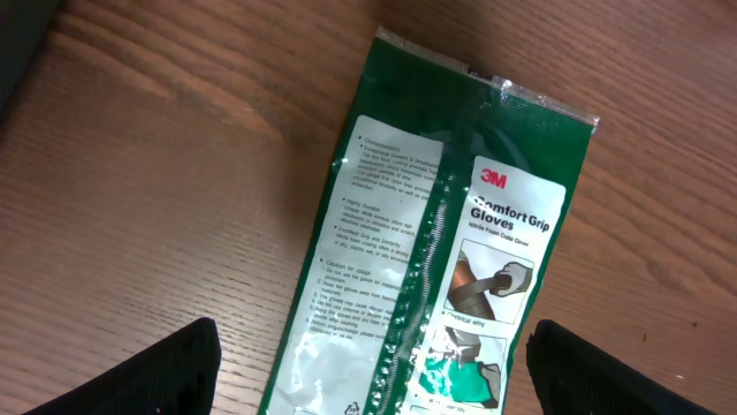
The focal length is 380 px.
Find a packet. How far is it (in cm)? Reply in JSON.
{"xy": [462, 149], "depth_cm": 20.8}
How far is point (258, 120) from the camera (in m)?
0.203
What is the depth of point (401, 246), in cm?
20.1
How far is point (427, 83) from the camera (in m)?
0.207
